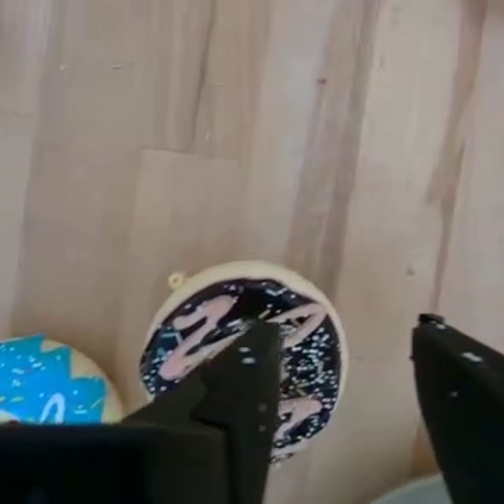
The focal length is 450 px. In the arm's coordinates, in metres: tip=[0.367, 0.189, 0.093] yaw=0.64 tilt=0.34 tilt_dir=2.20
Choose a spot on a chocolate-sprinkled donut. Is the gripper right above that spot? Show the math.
Chocolate-sprinkled donut: at (311, 367)
Spot straight below the gripper: (329, 297)
Offset right in the image ≈ -0.007 m
Offset up in the image ≈ -0.027 m
Image right, in the arm's axes = (cos(yaw), sin(yaw)) = (cos(0.64), sin(0.64)) = (0.802, 0.597)
Image up, in the arm's axes = (-sin(yaw), cos(yaw)) = (-0.597, 0.802)
Move = offset right × image right + offset up × image up = -0.007 × (0.802, 0.597) + (-0.027) × (-0.597, 0.802) = (0.011, -0.026) m
New position = tip + move = (0.367, 0.189) + (0.011, -0.026) = (0.378, 0.163) m
Distance to move = √(0.011² + (-0.026)²) = 0.028 m
Lined up (within 0.02 m)? 0.028 ≥ 0.02, so no
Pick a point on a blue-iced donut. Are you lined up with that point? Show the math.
Blue-iced donut: at (14, 385)
Spot straight below the gripper: (329, 297)
Offset right in the image ≈ -0.119 m
Offset up in the image ≈ -0.033 m
Image right, in the arm's axes = (cos(yaw), sin(yaw)) = (cos(0.64), sin(0.64)) = (0.802, 0.597)
Image up, in the arm's axes = (-sin(yaw), cos(yaw)) = (-0.597, 0.802)
Move = offset right × image right + offset up × image up = -0.119 × (0.802, 0.597) + (-0.033) × (-0.597, 0.802) = (-0.076, -0.098) m
New position = tip + move = (0.367, 0.189) + (-0.076, -0.098) = (0.291, 0.091) m
Distance to move = √((-0.076)² + (-0.098)²) = 0.124 m
Lined up (within 0.02 m)? 0.124 ≥ 0.02, so no
